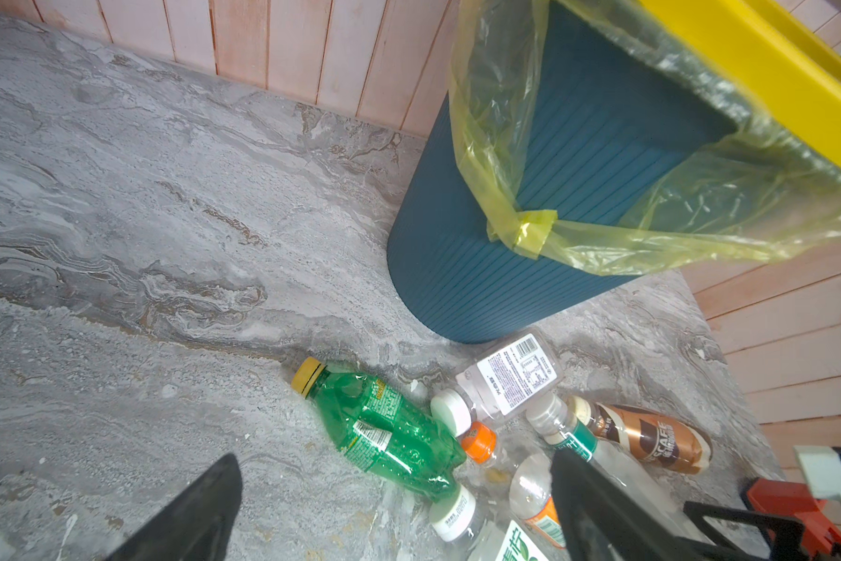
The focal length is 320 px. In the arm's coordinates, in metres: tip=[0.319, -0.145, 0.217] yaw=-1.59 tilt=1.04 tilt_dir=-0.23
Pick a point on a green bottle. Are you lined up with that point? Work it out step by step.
Green bottle: at (397, 445)
Going straight down, the gripper lands at: (307, 483)
Error right in the image ≈ 0.062 m
Error up in the image ≈ 0.024 m
Image right, in the arm's axes = (cos(yaw), sin(yaw)) = (cos(-1.59), sin(-1.59)) = (-0.019, -1.000)
Image up, in the arm's axes = (-sin(yaw), cos(yaw)) = (1.000, -0.019)
Move = error right · image right + error up · image up = 0.062 · (-0.019, -1.000) + 0.024 · (1.000, -0.019) = (0.023, -0.062) m
Goal = tip + move = (0.319, -0.145) + (0.023, -0.062) = (0.342, -0.207) m
Distance to move = √(0.023² + (-0.062)²) = 0.066 m
Lined up (within 0.02 m)? 0.066 ≥ 0.02, so no
